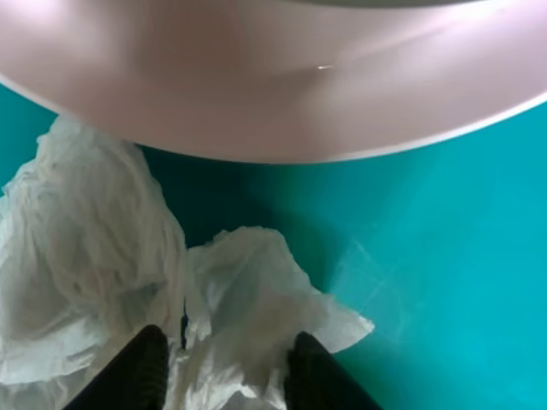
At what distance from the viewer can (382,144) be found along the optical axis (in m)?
0.080

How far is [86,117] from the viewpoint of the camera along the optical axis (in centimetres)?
7.4

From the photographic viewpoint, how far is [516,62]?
0.273 feet

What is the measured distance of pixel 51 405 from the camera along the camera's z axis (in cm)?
10.9

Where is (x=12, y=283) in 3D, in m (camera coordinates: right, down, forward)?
(-0.063, 0.019, 0.099)

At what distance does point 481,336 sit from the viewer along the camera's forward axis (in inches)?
4.91

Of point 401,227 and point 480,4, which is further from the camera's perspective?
point 401,227

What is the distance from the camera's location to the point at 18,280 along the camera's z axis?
99 mm

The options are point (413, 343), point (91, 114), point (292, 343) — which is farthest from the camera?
point (413, 343)

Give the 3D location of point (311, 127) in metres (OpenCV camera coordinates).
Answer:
(0.007, -0.014, 0.082)

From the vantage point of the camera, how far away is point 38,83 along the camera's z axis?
0.072 m

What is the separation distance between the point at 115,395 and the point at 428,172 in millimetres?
83

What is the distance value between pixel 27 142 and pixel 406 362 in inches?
4.56

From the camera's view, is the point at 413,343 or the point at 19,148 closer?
the point at 19,148

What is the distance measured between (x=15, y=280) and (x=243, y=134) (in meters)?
0.067

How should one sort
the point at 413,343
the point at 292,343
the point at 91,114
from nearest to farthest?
1. the point at 91,114
2. the point at 292,343
3. the point at 413,343

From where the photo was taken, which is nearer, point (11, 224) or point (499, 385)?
point (11, 224)

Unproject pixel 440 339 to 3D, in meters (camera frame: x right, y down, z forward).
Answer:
(0.045, 0.037, 0.124)

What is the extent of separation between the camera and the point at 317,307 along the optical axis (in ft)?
0.348

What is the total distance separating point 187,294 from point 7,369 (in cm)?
5.1

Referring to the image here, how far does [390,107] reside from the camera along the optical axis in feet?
0.277

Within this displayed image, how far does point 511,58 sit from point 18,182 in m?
0.108

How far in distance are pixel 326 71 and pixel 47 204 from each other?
0.069m
